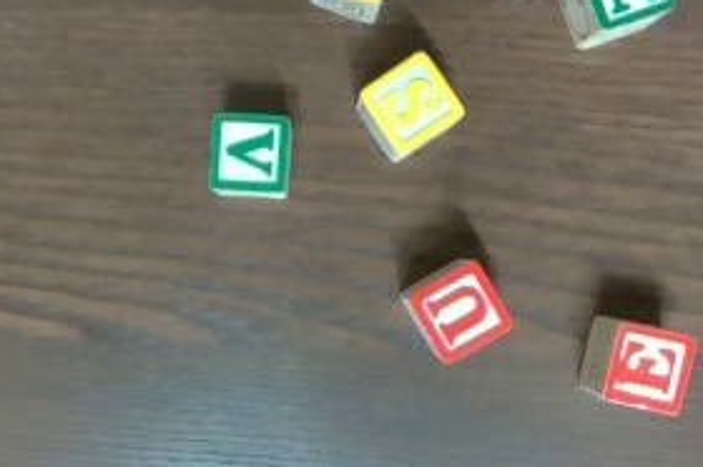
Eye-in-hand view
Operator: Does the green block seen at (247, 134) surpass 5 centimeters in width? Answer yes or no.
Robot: No
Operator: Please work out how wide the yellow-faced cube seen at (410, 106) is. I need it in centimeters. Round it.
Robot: 3 centimeters
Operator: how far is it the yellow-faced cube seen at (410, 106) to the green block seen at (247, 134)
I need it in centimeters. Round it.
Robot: 6 centimeters
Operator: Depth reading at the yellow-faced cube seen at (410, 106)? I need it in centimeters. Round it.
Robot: 31 centimeters
